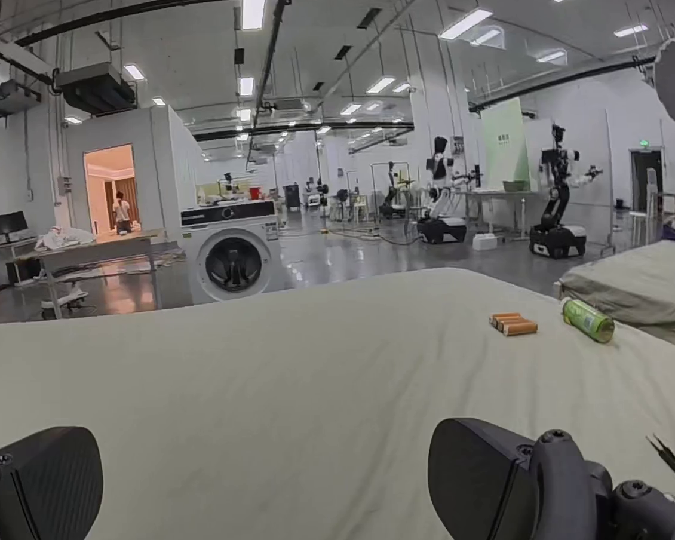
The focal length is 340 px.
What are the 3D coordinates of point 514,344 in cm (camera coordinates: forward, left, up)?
(58.2, -33.6, -13.7)

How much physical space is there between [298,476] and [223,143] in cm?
816.9

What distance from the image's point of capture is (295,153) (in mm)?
7800

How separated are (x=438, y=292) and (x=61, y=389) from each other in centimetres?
91.0

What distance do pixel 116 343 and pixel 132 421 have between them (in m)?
0.349

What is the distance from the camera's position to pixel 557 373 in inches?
18.45

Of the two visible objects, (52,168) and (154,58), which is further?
(154,58)

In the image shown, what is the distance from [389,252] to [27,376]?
4.447 metres

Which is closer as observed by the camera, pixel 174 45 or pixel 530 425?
pixel 530 425

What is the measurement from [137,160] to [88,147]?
46.00 inches

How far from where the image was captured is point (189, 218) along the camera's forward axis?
186.0cm

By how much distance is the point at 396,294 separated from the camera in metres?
0.921

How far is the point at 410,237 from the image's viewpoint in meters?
5.758

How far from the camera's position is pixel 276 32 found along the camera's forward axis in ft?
15.154

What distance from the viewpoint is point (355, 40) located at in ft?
25.963

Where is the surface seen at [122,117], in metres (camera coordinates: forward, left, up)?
(5.404, 4.198, 3.134)

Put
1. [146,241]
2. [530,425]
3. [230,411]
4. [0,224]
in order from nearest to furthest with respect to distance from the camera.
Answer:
1. [530,425]
2. [230,411]
3. [146,241]
4. [0,224]

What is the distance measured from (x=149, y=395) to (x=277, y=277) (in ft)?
5.406

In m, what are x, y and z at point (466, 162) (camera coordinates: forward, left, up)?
(6.822, -2.837, 2.242)

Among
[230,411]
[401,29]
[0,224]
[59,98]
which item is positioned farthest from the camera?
[401,29]

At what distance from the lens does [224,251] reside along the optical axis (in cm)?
210.3

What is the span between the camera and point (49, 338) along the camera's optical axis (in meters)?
0.660
